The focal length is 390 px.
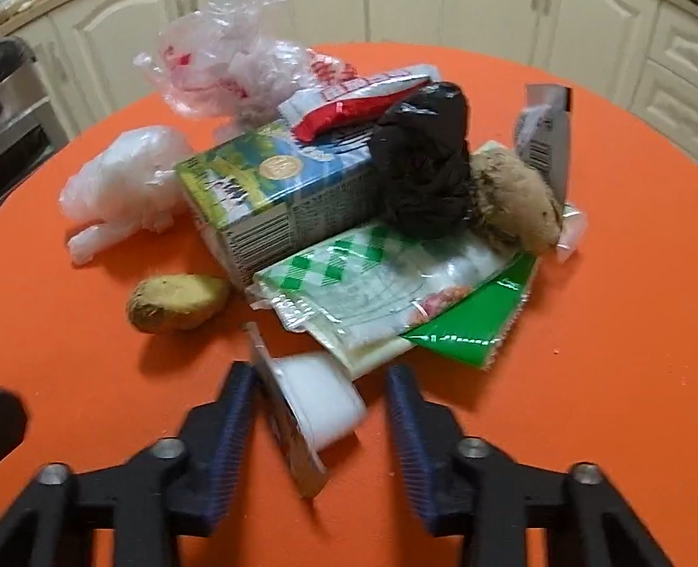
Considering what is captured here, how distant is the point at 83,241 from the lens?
0.508 feet

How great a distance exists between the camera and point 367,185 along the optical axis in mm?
142

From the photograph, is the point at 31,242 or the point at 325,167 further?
the point at 31,242

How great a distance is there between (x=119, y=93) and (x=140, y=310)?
3.961 ft

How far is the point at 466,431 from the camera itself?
0.378 feet

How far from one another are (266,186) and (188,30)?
0.081 meters

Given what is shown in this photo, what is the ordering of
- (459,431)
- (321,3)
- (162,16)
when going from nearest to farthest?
(459,431) → (162,16) → (321,3)

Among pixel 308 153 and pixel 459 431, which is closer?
pixel 459 431

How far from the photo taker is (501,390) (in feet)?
0.403

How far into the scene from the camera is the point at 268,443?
0.114 m

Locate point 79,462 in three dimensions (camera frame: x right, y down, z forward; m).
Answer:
(-0.094, 0.065, 0.105)

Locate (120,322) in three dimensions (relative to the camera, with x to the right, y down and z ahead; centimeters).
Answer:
(-9.2, 1.6, 14.0)

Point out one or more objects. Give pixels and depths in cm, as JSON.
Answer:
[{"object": "green-checked wrapper", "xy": [385, 286], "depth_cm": 13.0}, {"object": "green milk carton", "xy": [277, 196], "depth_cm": 12.5}, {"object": "black crumpled bag", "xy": [424, 164], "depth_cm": 12.1}, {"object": "lid", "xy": [315, 407], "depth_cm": 10.3}]

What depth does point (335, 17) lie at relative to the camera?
1.393m

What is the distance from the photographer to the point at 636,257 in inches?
6.09

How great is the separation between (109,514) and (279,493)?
0.181 ft

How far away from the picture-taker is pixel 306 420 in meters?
0.100

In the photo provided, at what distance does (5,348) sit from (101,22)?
1.134 m
